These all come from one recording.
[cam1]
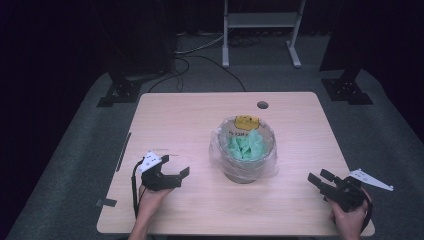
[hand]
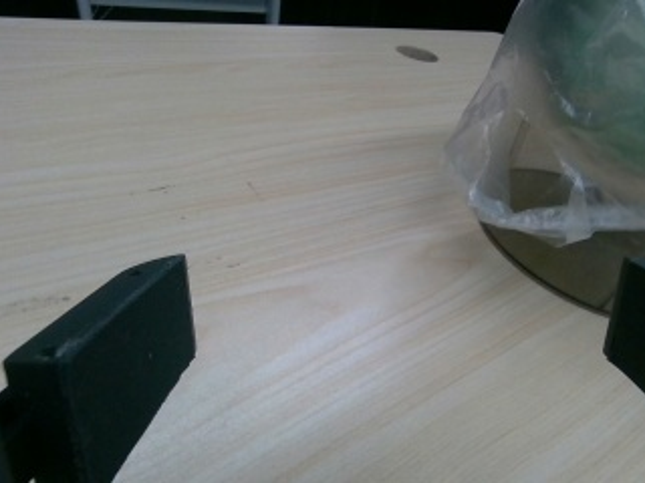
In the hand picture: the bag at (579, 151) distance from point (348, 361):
124 millimeters
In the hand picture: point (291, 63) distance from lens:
399 millimeters
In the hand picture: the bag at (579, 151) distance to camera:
165 millimeters
